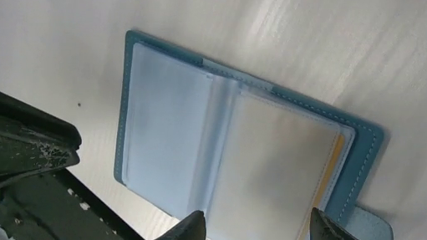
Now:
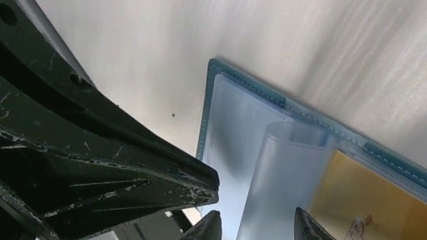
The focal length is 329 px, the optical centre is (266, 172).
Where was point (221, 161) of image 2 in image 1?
[146, 128]
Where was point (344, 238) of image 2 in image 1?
[264, 173]
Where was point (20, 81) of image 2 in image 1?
out of view
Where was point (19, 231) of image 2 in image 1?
out of view
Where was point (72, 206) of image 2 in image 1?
out of view
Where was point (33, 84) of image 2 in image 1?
out of view
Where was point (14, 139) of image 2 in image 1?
out of view
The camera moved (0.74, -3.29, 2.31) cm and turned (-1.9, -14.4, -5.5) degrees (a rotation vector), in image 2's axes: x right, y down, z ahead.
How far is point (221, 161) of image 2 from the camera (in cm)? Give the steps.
Same point in image 1: (146, 128)
Lens distortion: small
With the camera's turn undone = (146, 128) rotated by (1.9, 14.4, 5.5) degrees = (238, 113)
Disparity in y = 113 − 161 = -48 px
Pixels from centre = 113 − 172 = -59 px
Depth = (focal length × move down − pixels from centre × move ahead) ÷ disparity = (329 × (-3.29) − (-59) × 2.31) ÷ (-48) = (-1082.41 − (-136.29)) ÷ (-48) = -946.12 ÷ (-48) = 19.7 cm
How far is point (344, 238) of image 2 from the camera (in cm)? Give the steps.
Same point in image 1: (264, 173)
Lens distortion: small
With the camera's turn undone = (264, 173) rotated by (1.9, 14.4, 5.5) degrees = (349, 166)
Disparity in y = 166 − 238 = -72 px
Pixels from centre = 166 − 172 = -6 px
Depth = (focal length × move down − pixels from centre × move ahead) ÷ disparity = (329 × (-3.29) − (-6) × 2.31) ÷ (-72) = (-1082.41 − (-13.86)) ÷ (-72) = -1068.55 ÷ (-72) = 14.8 cm
